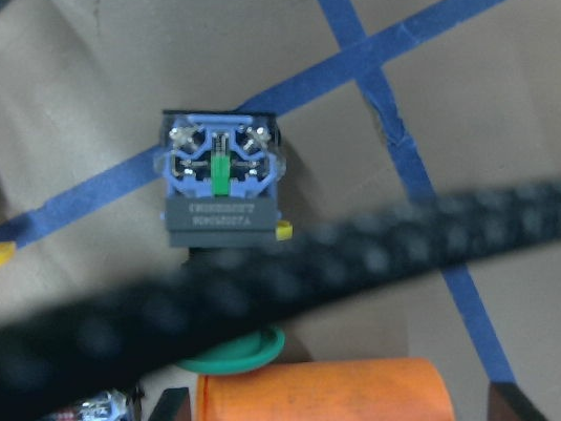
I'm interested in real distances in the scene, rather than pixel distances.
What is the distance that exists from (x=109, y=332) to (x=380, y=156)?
0.363 feet

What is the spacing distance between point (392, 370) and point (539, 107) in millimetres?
109

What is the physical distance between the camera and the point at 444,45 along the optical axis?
0.557ft

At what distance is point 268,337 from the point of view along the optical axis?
0.528 ft

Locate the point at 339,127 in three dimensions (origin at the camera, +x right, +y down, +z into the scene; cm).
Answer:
(2.1, -2.9, 17.1)

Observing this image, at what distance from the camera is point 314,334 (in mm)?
185

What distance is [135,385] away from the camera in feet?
0.57

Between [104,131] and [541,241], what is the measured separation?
0.17 m

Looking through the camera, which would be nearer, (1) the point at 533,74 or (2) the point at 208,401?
(2) the point at 208,401

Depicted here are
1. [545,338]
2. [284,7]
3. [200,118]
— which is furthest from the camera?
[545,338]

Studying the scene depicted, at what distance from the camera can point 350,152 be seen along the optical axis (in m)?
0.17

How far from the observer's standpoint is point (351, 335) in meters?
0.19

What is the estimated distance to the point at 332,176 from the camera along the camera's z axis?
174mm

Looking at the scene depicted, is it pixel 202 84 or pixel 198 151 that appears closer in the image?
pixel 198 151

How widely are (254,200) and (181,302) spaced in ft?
0.15

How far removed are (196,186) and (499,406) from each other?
0.354 ft

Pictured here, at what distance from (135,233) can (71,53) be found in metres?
0.06

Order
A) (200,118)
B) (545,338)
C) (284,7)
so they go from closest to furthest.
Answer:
(200,118), (284,7), (545,338)

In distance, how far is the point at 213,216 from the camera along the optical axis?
0.14 m

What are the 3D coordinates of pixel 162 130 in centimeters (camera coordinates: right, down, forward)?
(-3.4, -2.3, 14.3)

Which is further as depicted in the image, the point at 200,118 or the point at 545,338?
the point at 545,338

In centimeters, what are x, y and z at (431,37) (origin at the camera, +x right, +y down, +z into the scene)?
(5.3, -6.0, 16.9)

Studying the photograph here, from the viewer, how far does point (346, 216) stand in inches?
6.96
